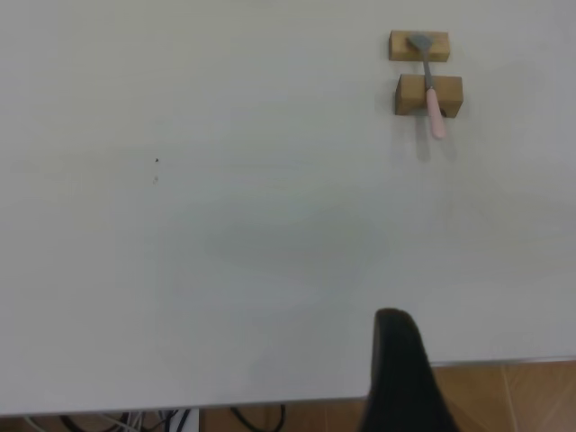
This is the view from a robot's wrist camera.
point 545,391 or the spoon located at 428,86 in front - the spoon located at 428,86
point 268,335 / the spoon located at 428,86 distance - 28.5 cm
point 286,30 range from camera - 61.7 cm
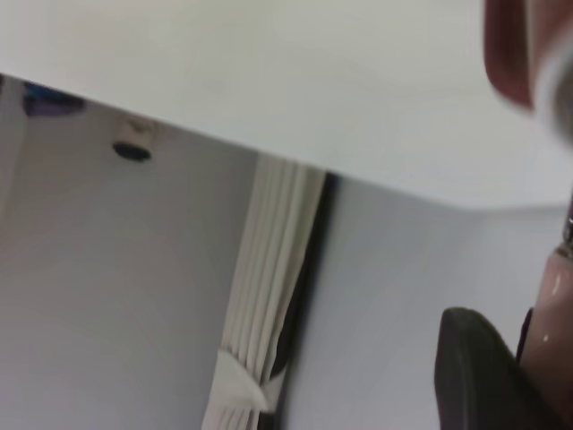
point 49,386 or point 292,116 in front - point 292,116
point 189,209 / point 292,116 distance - 87.3 cm
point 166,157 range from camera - 125.6 cm
